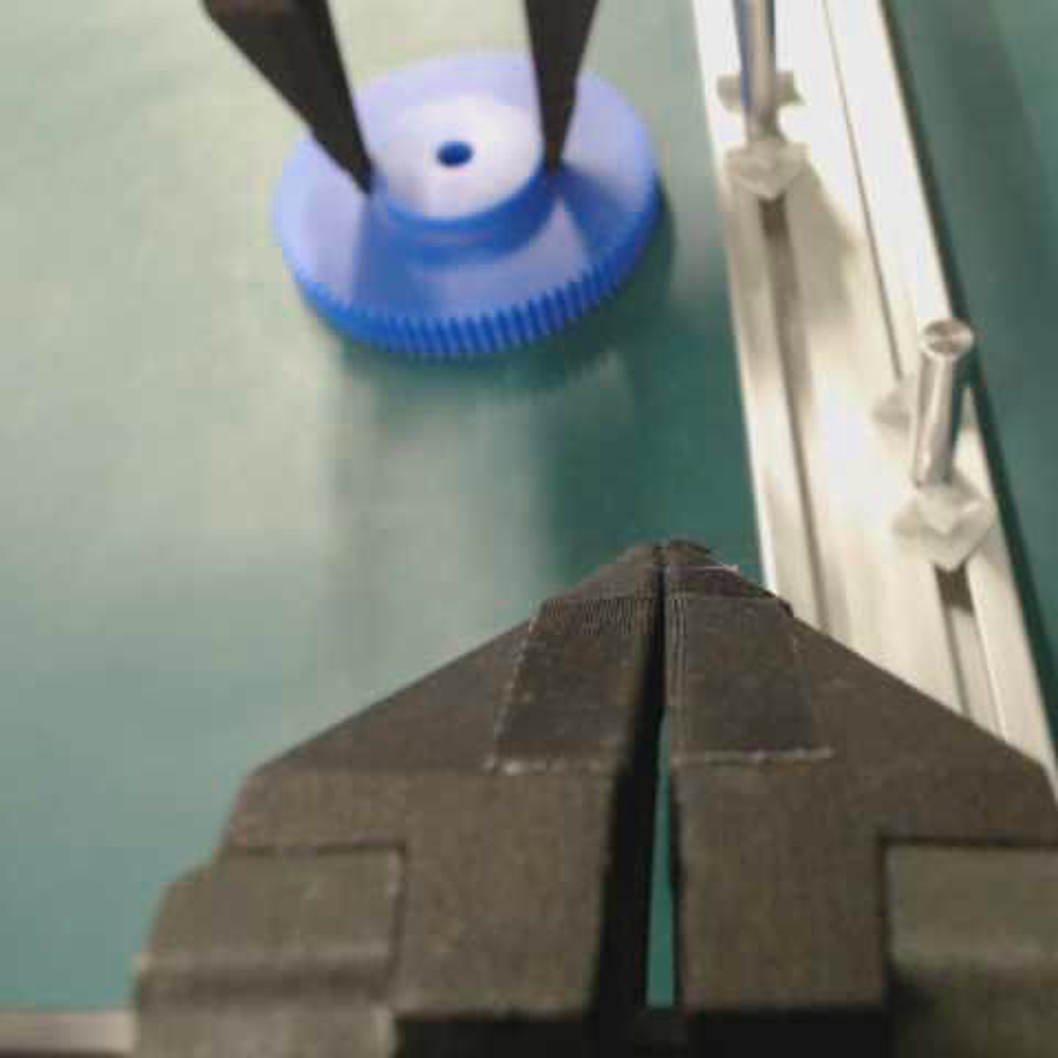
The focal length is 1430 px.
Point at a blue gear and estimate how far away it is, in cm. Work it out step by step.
Pixel: (477, 252)
Edge pixels: (284, 251), (654, 158)
Size in pixels = √((654 - 284)² + (251 - 158)²) = 382 px
Real size ≈ 11.2 cm
Depth = focal length · real size / size in pixels = 1430 · 11.2 / 382 = 41.9 cm
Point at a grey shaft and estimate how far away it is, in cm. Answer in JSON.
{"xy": [948, 340], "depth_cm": 31.3}
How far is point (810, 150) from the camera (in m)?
0.419
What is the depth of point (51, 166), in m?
0.475
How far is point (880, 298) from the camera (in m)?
0.394
